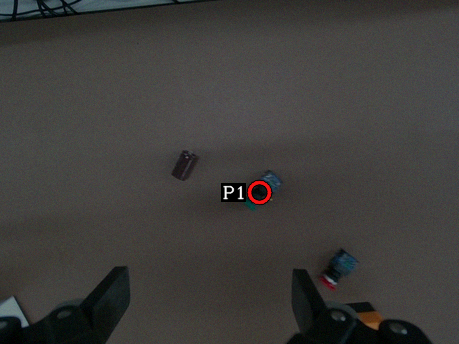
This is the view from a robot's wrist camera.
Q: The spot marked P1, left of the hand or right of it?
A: Right for the spot marked P1.
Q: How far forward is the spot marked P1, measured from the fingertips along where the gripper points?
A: Approximately 13.9 inches.
